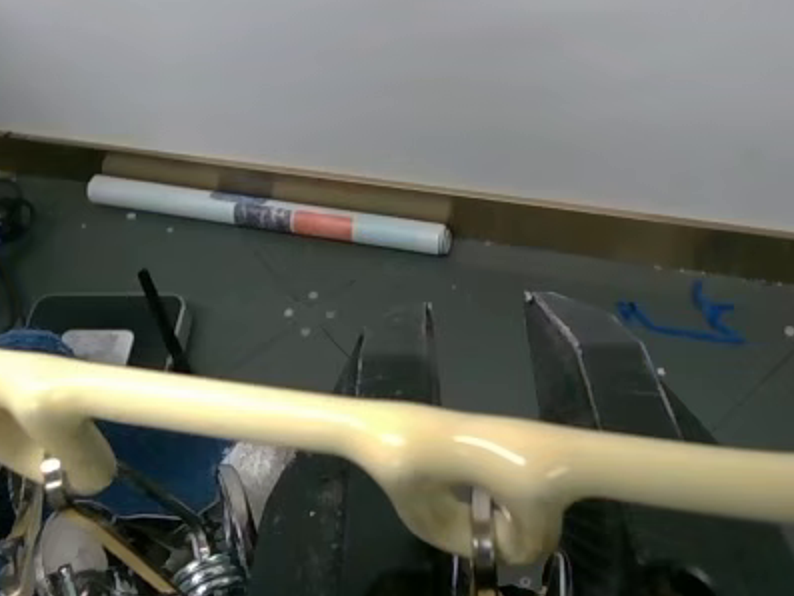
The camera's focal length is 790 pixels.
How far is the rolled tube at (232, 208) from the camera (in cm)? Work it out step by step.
Real size ≈ 59.3 cm
Edge pixels: (86, 187), (452, 241)
Size in pixels = √((452 − 86)² + (241 − 187)²) = 370 px
Depth = focal length × real size ÷ size in pixels = 790 × 59.3 ÷ 370 = 126.6 cm
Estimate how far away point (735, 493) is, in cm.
6.3
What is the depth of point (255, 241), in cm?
120.2
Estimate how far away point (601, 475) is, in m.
0.061
